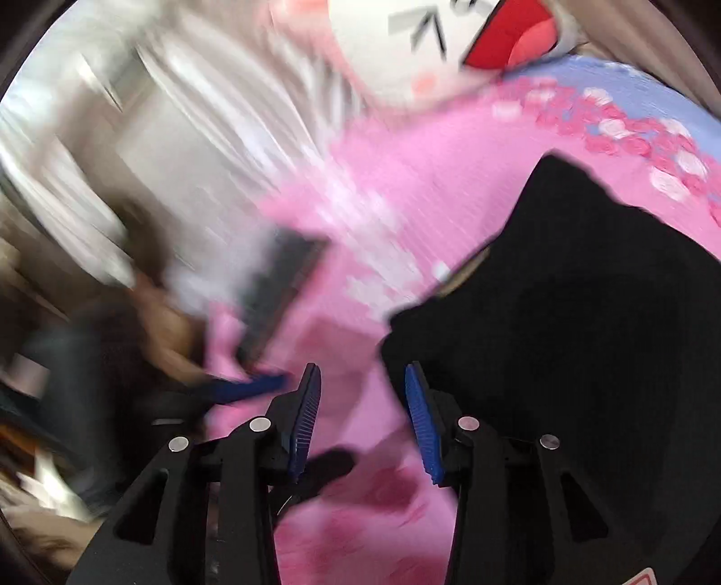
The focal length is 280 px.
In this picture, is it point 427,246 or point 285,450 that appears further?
point 427,246

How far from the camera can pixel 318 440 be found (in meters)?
0.181

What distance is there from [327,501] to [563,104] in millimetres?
404

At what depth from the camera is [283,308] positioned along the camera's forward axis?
281 millimetres

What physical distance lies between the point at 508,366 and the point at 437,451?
79 millimetres

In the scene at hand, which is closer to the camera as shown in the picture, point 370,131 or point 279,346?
point 279,346

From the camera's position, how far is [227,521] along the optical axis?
0.039 m

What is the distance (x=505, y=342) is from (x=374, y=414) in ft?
0.302

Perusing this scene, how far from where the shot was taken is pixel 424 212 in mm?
227

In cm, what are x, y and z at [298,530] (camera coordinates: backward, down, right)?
(-14.8, 16.8, -4.7)

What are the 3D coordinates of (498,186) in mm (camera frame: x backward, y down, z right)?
(-190, -92, 108)

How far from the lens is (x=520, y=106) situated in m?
0.205

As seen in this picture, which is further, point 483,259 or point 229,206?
point 229,206

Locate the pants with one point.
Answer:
[576, 324]

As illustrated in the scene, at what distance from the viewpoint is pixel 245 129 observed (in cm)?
35.7

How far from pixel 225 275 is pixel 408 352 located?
1.261ft

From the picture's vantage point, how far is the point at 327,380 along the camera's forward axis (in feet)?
0.670

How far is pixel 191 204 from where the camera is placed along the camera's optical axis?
44.9 centimetres
